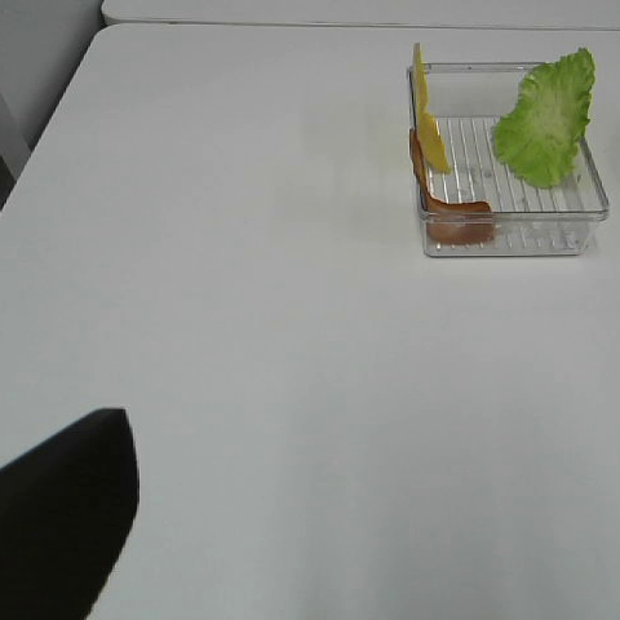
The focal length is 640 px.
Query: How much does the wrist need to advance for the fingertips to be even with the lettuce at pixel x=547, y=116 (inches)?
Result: 16.5 in
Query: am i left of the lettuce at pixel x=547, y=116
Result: yes
